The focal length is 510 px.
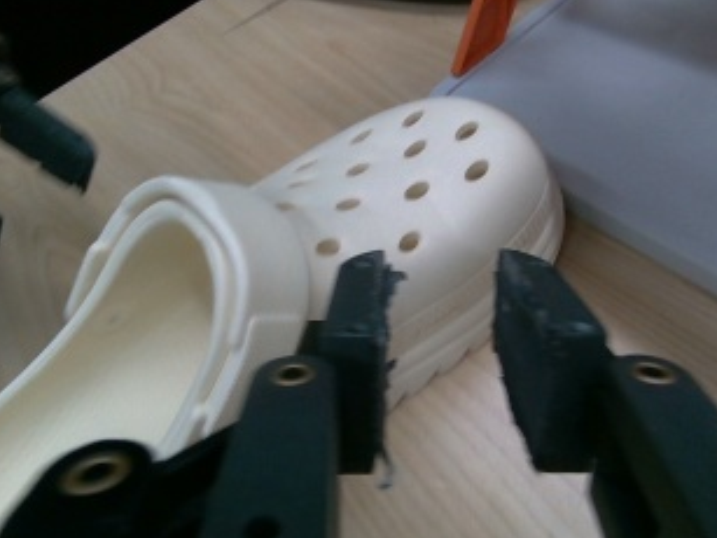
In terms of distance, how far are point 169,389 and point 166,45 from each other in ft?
1.081

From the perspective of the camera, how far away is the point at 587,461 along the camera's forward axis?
75 mm

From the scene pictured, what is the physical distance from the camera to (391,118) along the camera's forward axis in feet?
0.659

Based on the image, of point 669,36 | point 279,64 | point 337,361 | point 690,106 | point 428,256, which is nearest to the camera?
point 337,361

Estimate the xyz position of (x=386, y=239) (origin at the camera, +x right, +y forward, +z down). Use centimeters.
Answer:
(0.9, 16.1, -0.9)

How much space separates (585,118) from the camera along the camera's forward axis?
245 millimetres

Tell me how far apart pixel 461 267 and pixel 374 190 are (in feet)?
0.130

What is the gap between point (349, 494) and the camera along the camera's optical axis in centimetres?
18.9

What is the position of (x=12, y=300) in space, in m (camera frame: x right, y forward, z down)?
(-0.192, 0.298, 0.017)

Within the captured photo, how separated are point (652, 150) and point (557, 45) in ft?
0.313

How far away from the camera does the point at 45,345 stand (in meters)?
0.273

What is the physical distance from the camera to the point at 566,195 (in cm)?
22.4

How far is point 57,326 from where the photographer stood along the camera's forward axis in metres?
0.277

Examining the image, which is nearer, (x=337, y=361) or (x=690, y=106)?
(x=337, y=361)

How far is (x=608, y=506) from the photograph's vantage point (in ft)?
0.223

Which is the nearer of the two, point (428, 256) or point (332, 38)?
point (428, 256)

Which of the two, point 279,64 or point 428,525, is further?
point 279,64

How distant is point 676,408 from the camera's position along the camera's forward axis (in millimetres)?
59

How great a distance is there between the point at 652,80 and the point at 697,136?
0.044 meters

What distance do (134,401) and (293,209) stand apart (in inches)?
3.71

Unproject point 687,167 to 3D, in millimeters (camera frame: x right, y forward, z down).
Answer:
(147, 213, -45)

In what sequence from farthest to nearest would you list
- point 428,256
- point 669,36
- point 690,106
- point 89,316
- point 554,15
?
point 554,15, point 669,36, point 690,106, point 89,316, point 428,256

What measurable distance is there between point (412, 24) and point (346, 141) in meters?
0.190
